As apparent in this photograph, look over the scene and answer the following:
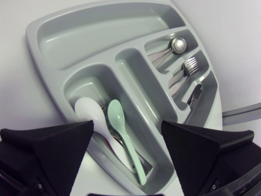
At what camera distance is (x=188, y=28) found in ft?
0.896

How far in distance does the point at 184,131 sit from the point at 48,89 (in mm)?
120

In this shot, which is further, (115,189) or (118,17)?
(118,17)

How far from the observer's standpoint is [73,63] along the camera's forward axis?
14.7 cm

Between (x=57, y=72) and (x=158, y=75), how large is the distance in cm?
12.4

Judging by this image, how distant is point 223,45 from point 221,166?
66.8 cm

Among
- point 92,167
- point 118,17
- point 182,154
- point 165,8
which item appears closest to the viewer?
point 182,154

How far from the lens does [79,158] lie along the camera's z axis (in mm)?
79

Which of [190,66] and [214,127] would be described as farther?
[214,127]

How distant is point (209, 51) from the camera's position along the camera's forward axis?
0.528m

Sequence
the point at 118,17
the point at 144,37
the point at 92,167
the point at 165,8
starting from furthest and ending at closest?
the point at 165,8 → the point at 118,17 → the point at 144,37 → the point at 92,167

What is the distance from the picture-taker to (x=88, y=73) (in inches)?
5.28

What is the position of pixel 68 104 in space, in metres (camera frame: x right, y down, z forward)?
(-0.059, 0.007, 0.107)

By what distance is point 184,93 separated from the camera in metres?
0.237

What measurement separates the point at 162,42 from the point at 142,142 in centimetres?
22.2

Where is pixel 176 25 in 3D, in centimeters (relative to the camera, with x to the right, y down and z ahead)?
(13.2, -20.3, 28.7)

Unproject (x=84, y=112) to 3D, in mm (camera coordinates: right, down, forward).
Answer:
(-47, 16, 121)

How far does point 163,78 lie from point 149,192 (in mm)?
165

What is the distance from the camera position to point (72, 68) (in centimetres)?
11.1

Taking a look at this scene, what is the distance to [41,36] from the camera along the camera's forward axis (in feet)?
0.363

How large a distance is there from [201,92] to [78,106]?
33.2cm

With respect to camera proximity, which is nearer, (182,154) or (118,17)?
(182,154)

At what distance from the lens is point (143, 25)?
24.8cm
